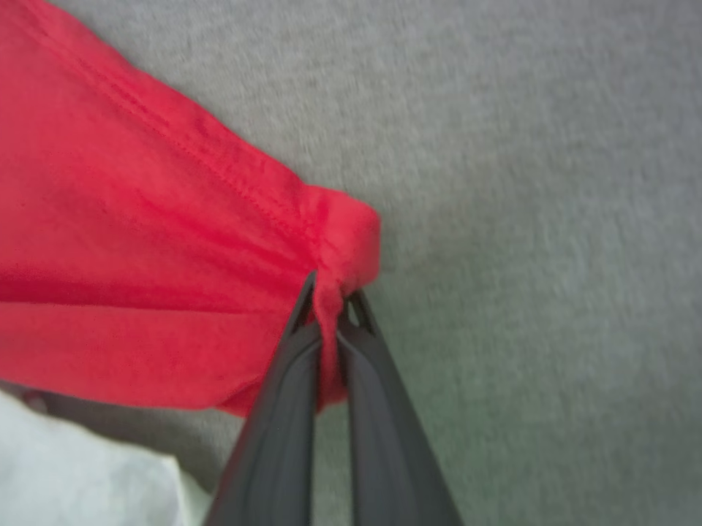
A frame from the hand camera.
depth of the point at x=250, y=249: 11.7 centimetres
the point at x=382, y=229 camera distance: 12.0 centimetres
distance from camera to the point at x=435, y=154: 12.1 centimetres
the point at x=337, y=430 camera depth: 11.7 centimetres
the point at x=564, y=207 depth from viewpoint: 11.8 centimetres
